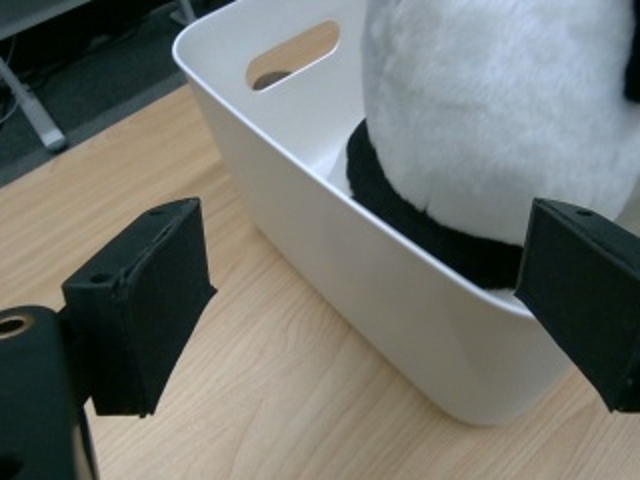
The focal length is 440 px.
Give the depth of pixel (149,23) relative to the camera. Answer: 197 cm.
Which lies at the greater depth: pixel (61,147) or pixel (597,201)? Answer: Pixel (61,147).
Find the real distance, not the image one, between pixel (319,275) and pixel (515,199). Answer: 14 cm.
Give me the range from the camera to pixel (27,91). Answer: 165 cm.
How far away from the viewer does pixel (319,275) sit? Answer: 25 cm.
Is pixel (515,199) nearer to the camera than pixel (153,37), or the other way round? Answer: Pixel (515,199).
